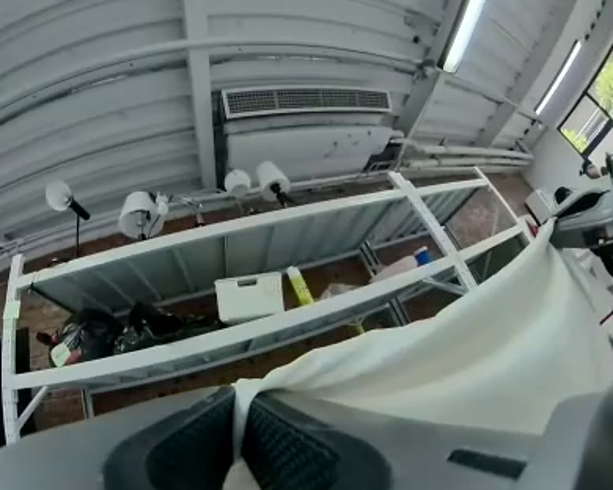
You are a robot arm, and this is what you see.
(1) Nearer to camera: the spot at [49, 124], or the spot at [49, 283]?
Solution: That would be the spot at [49, 283].
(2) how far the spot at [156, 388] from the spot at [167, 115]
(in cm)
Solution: Straight line: 166.7 cm.
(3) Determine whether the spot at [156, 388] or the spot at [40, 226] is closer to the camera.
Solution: The spot at [156, 388] sits closer.
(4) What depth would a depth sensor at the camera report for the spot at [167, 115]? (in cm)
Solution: About 125.3 cm.
